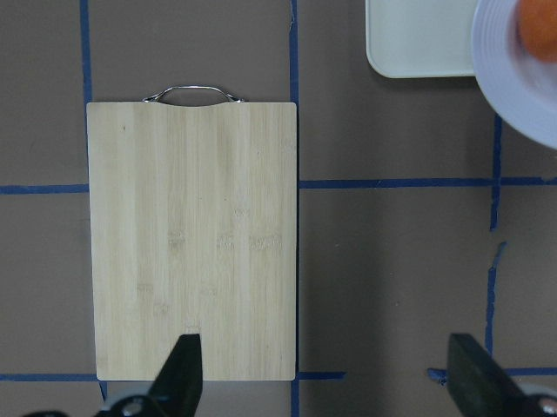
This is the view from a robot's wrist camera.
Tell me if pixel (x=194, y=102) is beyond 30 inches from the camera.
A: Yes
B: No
B: No
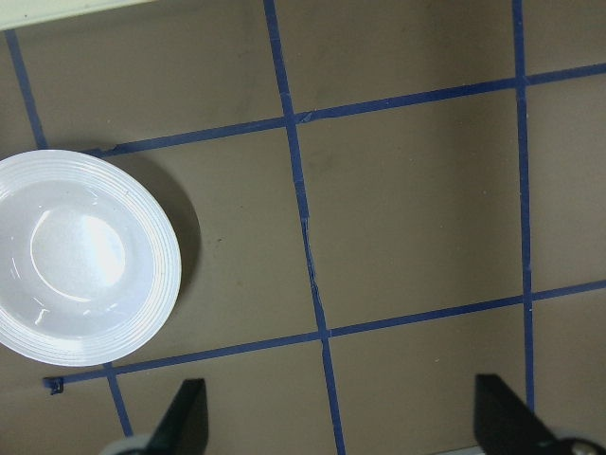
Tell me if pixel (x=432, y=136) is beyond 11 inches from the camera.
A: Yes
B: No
A: Yes
